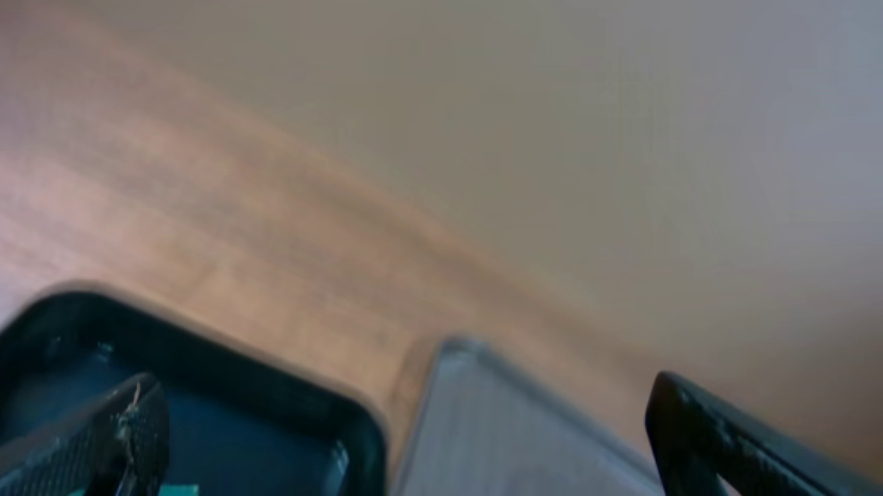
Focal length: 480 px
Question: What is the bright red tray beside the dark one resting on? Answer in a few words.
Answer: It's grey, not red; a brown surface.

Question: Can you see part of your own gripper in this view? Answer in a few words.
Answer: Yes, at the bottom edge.

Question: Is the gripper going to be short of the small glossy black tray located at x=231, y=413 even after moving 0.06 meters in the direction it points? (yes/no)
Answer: Yes

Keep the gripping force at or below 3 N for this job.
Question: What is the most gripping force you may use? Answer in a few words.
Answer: 3 N

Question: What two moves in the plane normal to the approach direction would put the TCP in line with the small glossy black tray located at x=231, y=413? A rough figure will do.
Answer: Left: 0.10 meters; down: 0.14 meters

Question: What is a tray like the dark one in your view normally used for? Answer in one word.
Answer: Holding

